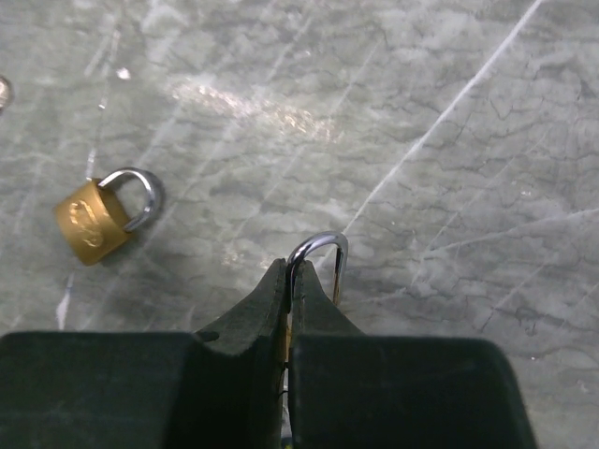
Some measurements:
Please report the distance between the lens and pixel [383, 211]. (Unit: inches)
6.7

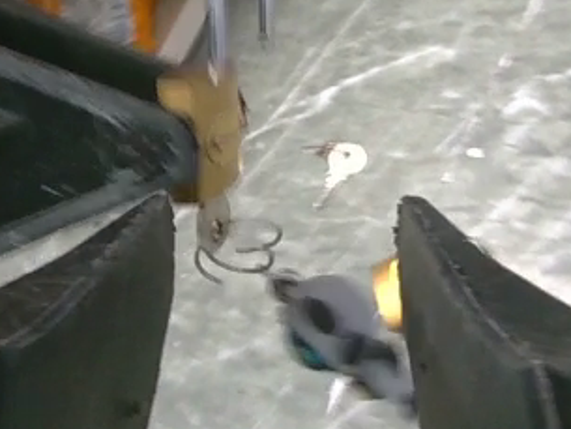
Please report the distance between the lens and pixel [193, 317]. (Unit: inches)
18.6

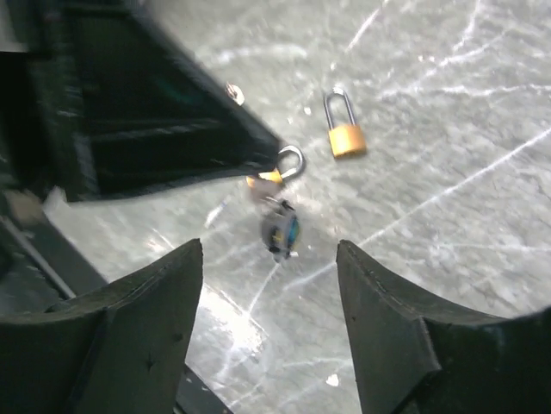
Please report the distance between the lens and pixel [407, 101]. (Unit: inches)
12.6

